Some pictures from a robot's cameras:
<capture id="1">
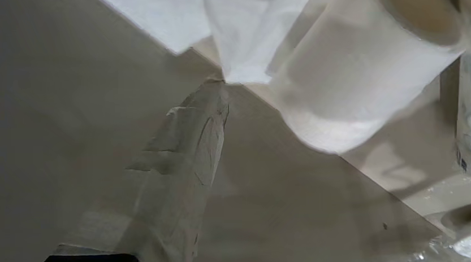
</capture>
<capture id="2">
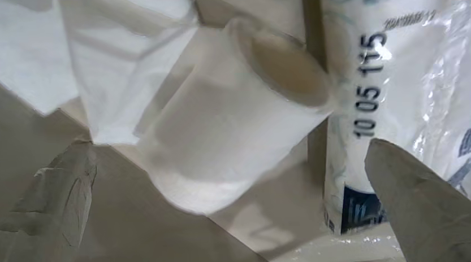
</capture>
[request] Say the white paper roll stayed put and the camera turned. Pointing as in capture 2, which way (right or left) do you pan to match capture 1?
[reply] left
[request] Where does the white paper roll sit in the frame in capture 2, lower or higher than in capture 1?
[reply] lower
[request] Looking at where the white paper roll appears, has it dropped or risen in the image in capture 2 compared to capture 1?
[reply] dropped
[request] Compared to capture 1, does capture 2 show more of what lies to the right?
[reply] yes
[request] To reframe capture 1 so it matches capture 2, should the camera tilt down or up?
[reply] up
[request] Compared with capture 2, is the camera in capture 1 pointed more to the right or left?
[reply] left
